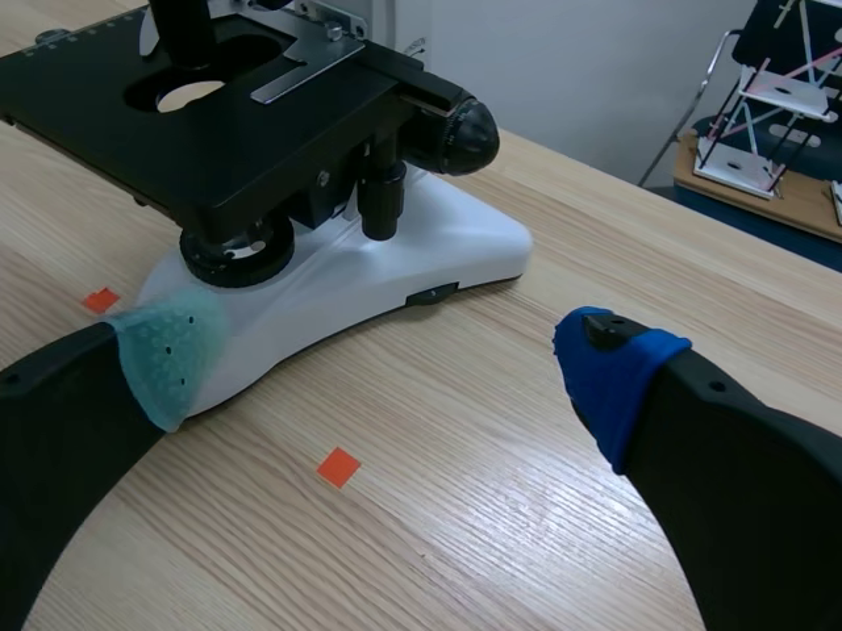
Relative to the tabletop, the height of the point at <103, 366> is 224 mm.
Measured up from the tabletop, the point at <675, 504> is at 224 mm.
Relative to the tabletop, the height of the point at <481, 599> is 0 mm.
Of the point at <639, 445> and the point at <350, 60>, the point at <639, 445> is higher.
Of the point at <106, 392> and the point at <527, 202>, the point at <106, 392> is higher.
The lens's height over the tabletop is 311 mm.
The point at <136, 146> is 188 mm above the tabletop.
